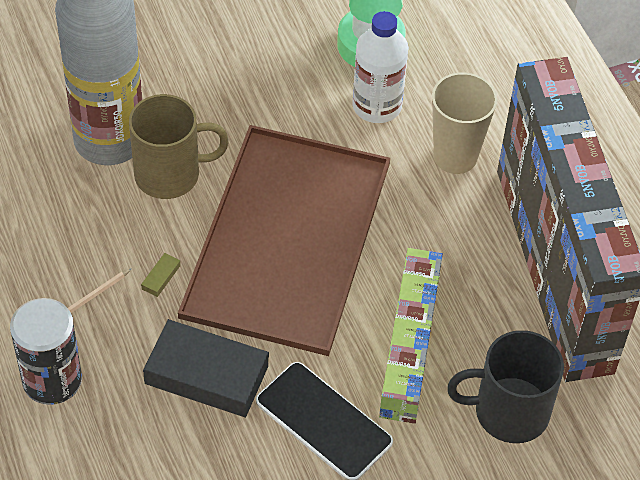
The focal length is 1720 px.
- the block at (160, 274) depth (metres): 2.0
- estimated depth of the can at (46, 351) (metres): 1.8
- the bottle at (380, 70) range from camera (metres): 2.1
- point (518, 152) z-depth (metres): 2.0
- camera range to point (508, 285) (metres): 2.0
